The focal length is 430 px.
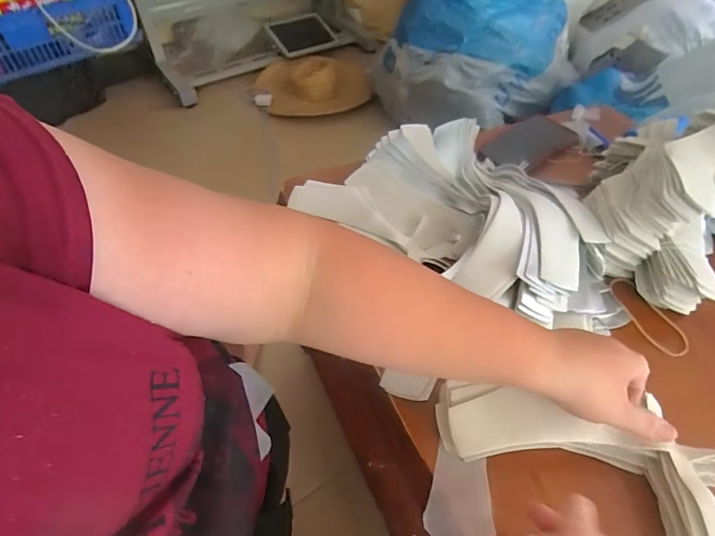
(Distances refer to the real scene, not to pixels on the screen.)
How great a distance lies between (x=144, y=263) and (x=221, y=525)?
6.39 inches

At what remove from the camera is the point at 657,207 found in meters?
0.445

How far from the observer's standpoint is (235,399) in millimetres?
344

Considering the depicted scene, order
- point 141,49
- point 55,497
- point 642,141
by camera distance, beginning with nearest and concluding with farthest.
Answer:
1. point 55,497
2. point 642,141
3. point 141,49

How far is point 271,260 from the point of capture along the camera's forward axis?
0.266 metres

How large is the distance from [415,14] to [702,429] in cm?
115.1

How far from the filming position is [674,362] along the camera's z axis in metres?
0.450

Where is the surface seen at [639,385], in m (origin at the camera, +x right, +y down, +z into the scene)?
(0.241, 0.101, 0.371)

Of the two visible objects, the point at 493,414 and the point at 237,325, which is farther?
the point at 493,414

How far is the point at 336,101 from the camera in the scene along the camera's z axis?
1474 mm

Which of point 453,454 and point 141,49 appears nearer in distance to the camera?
point 453,454

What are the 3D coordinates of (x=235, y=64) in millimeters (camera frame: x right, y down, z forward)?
(-462, -773, 1647)

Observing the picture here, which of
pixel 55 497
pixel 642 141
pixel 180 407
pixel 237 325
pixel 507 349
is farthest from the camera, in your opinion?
pixel 642 141

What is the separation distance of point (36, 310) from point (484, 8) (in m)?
1.250

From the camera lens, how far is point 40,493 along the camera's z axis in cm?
17.0

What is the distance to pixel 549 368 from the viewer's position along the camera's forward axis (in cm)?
31.3

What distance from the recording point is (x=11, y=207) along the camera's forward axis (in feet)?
0.582

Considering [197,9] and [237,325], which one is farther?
[197,9]

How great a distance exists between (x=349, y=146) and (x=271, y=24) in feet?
2.080

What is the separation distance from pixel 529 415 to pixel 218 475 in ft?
0.839

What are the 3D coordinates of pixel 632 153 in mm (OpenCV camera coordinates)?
(354, -148, 561)

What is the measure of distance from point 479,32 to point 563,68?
26.8 centimetres

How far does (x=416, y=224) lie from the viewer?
0.527m
